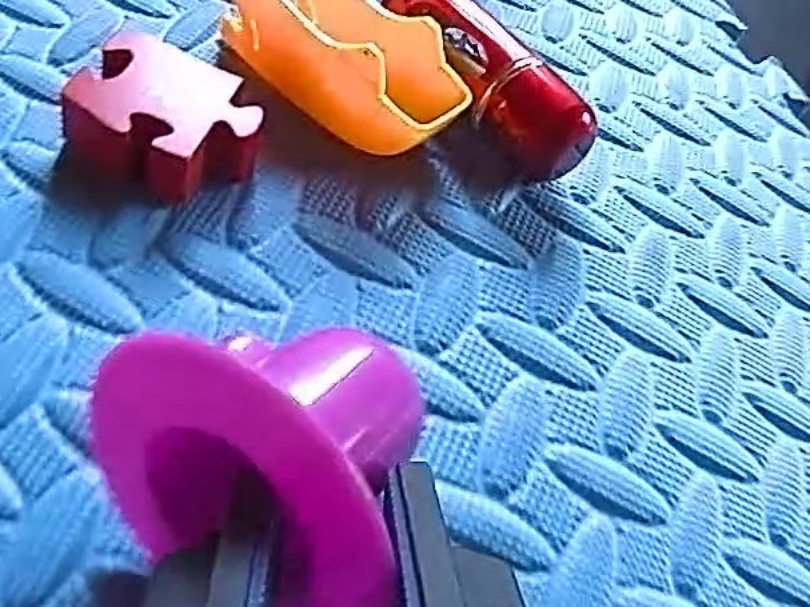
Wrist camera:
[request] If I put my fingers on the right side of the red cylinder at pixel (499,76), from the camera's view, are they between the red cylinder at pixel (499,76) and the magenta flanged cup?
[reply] no
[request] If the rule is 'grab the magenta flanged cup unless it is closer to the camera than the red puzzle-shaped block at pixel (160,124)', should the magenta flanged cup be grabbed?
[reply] no
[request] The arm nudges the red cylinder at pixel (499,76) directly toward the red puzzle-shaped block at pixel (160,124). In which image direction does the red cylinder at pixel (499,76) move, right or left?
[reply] left
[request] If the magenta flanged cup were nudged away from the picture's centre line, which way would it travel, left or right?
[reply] left
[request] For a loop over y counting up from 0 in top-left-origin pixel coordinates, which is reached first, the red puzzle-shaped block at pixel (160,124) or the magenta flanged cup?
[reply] the red puzzle-shaped block
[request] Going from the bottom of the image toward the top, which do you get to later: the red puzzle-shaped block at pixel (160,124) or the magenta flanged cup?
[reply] the red puzzle-shaped block
